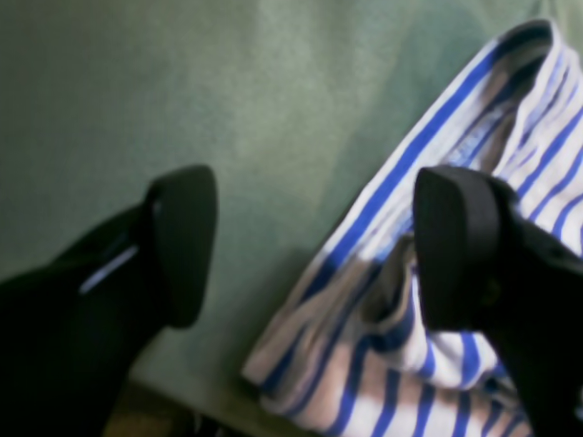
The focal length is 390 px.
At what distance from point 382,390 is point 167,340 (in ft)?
0.247

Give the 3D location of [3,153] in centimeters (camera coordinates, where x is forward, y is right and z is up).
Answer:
(11.3, -8.0, 1.8)

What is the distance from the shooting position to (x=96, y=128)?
0.120m

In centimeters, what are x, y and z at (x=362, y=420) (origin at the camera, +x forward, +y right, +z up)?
(13.2, 2.5, -6.9)

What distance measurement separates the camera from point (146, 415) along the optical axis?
12.0 centimetres

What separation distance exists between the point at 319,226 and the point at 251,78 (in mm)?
58

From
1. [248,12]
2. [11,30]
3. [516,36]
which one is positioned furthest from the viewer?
[516,36]

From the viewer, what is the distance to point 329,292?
0.447 feet

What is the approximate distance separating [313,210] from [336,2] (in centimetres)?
8.3

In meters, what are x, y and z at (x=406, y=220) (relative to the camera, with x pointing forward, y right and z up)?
(0.148, 0.045, -0.001)

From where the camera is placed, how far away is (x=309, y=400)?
12.4cm

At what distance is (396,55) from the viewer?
158 mm

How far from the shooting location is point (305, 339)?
0.128 m

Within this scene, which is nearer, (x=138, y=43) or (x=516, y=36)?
(x=138, y=43)

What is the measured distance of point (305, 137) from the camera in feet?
0.468

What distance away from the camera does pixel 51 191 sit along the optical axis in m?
0.116

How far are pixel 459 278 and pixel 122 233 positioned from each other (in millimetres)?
68

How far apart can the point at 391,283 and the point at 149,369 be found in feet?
0.267

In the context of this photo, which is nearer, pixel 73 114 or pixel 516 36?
pixel 73 114

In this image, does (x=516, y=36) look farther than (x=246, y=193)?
Yes

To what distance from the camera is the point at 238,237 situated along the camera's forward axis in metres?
0.133

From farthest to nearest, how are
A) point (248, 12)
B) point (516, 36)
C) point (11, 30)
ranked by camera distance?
point (516, 36)
point (248, 12)
point (11, 30)

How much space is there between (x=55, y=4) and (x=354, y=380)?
0.150 metres
